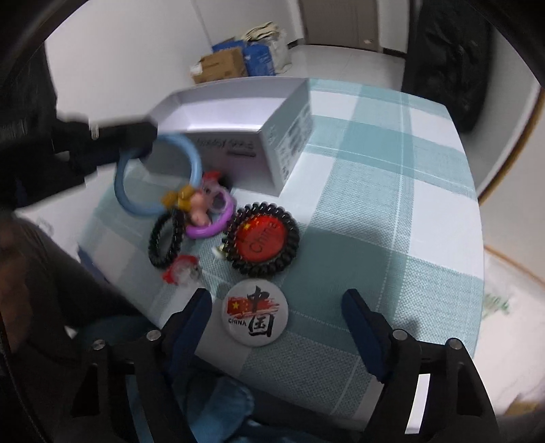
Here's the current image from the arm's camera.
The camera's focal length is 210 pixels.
Is it the red China badge at column 261, row 235 or point column 331, row 128 that's closer to the camera? -> the red China badge at column 261, row 235
Is it the small red clip at column 182, row 271 or point column 323, row 167 that's closer to the camera? -> the small red clip at column 182, row 271
Is it the white China badge at column 257, row 314 or the doll charm at column 199, row 208 that's closer to the camera? -> the white China badge
Is it point column 436, row 281 or point column 333, row 167 that's closer to the camera? -> point column 436, row 281
Is it point column 225, row 176 or point column 229, row 136 that's closer to the camera? -> point column 229, row 136
What depth would a depth sensor at the camera report for point column 277, row 57 in m? -> about 1.084 metres
If I drew a straight line from the doll charm at column 199, row 208 to the small red clip at column 182, row 271, how long would it be in m? -> about 0.050 metres
